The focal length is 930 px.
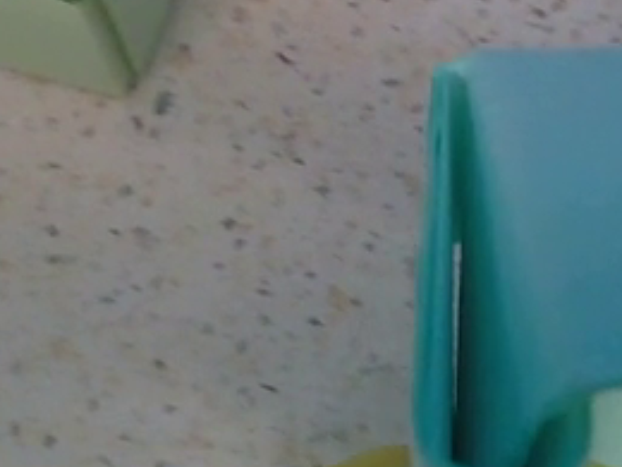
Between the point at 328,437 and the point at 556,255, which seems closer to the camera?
the point at 556,255

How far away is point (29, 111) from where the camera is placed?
199 millimetres

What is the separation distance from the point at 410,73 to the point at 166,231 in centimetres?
6.0

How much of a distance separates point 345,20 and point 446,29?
0.072 feet

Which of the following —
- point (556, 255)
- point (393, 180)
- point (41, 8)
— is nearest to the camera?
point (556, 255)

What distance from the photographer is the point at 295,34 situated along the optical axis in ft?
0.660

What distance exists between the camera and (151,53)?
0.201 meters

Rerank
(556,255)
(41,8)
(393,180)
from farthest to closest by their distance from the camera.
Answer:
(393,180)
(41,8)
(556,255)

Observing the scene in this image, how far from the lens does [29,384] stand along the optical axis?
18.6cm

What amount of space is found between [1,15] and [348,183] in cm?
7.2

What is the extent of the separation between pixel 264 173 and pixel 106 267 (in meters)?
0.036

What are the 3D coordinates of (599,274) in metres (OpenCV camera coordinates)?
(0.017, 0.002, 0.055)

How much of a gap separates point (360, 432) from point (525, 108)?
0.407ft

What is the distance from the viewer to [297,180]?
7.62 inches

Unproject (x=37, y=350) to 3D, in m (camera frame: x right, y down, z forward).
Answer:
(-0.051, 0.022, 0.188)

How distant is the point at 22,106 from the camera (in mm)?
199

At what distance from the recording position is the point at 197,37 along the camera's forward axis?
0.661 ft

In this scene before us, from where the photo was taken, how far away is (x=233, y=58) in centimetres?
20.0

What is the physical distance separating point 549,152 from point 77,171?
147mm

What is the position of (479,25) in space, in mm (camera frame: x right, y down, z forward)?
(37, -46, 200)

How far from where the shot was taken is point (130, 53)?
7.29 inches

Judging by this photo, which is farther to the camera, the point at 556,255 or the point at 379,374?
the point at 379,374
